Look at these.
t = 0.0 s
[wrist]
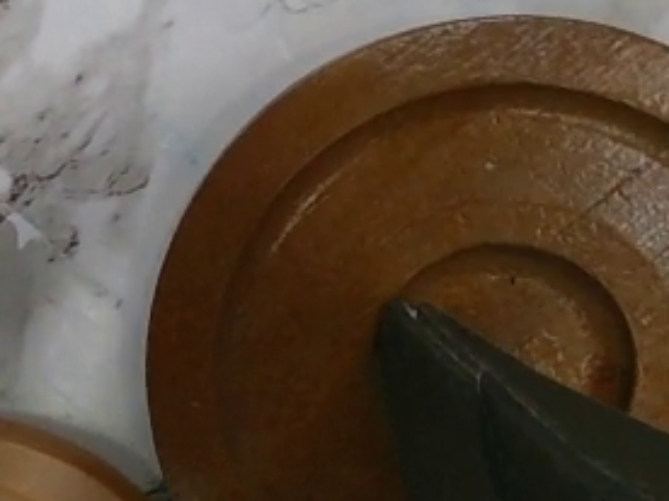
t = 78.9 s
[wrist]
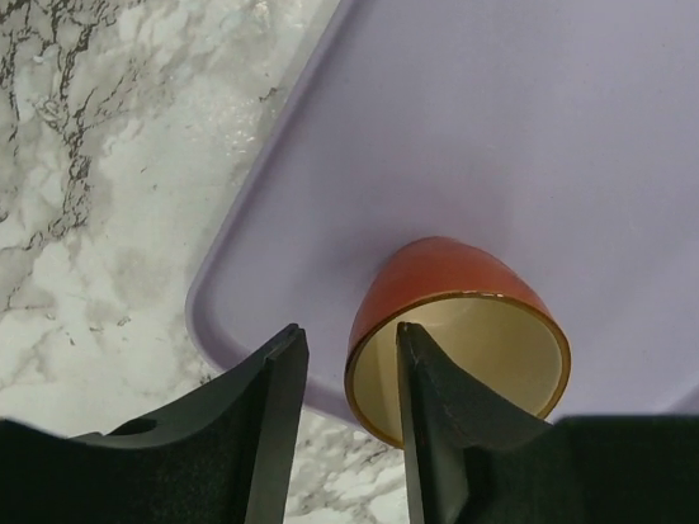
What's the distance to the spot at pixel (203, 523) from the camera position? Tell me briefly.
6.6 cm from the camera.
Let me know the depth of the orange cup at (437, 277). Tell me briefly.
Depth: 13.5 cm.
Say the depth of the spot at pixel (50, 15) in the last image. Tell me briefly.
Close to 14.7 cm.
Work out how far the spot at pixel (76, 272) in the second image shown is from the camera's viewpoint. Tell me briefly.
Depth: 19.2 cm.
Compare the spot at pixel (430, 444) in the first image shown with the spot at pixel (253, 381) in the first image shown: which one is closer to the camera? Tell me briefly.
It's the spot at pixel (430, 444) in the first image shown.
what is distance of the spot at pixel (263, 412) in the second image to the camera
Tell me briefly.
Maybe 9.8 cm.
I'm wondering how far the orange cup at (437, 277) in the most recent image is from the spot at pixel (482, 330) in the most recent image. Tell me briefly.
Estimated: 4.8 cm.
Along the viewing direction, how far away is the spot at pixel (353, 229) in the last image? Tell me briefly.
17.7 cm or so.
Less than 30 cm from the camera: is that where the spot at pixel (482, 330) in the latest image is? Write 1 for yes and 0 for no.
1
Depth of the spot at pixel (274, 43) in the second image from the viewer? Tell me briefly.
I'd estimate 14.9 cm.
